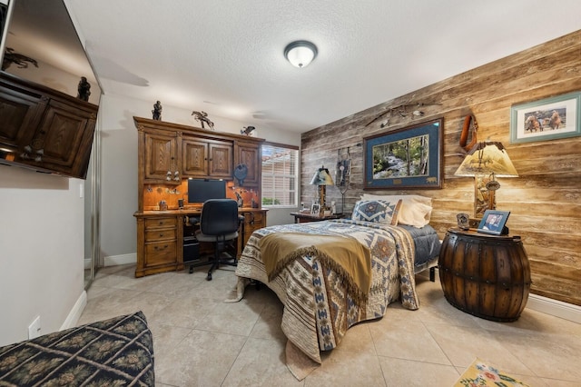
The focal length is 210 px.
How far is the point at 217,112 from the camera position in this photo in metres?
3.76

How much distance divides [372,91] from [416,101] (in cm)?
60

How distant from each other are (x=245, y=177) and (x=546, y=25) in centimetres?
381

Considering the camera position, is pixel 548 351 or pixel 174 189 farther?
pixel 174 189

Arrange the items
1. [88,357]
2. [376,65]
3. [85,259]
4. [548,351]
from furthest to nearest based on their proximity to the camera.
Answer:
[85,259] > [376,65] > [548,351] > [88,357]

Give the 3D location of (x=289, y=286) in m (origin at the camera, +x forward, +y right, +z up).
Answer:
(1.55, -0.01, -0.68)

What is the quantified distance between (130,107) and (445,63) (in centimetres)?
424

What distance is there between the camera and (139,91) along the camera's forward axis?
302 centimetres

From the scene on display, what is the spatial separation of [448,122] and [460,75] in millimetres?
525

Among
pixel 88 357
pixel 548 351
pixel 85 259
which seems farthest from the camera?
pixel 85 259

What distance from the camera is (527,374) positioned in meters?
1.28

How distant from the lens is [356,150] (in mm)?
3781

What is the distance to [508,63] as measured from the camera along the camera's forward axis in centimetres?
218

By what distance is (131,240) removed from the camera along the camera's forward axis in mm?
3283

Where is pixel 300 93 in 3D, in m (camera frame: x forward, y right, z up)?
(3.04, 0.14, 1.43)

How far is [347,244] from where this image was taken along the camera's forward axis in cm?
173

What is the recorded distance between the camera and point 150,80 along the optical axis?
272 cm

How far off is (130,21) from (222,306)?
8.69 feet

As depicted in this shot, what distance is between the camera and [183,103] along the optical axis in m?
3.40

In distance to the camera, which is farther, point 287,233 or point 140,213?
point 140,213

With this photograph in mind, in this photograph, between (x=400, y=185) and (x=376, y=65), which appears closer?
(x=376, y=65)

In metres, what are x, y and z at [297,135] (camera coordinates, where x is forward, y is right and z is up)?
(4.98, 0.16, 1.35)

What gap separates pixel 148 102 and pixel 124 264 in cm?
252
